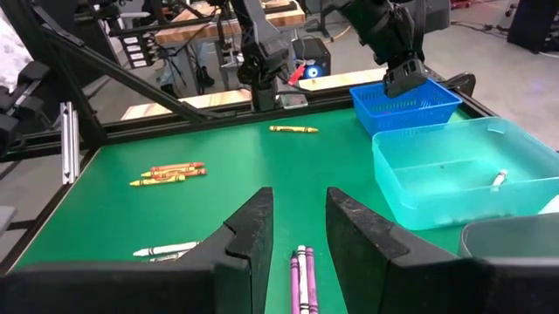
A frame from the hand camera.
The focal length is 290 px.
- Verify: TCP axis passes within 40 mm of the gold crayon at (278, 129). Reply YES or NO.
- NO
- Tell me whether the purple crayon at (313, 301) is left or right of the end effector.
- Right
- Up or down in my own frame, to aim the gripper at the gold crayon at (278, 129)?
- Down
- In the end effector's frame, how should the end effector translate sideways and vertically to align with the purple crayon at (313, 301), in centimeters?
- Right: 2 cm, down: 18 cm
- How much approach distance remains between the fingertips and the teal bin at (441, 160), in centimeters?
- 29 cm
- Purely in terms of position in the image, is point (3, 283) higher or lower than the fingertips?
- Lower
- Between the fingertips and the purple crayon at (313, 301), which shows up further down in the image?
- The purple crayon at (313, 301)
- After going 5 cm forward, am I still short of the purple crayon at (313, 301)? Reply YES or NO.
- YES
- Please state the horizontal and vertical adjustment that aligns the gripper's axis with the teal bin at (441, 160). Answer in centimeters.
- Right: 23 cm, down: 10 cm
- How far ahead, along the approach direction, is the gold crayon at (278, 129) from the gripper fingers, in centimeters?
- 44 cm
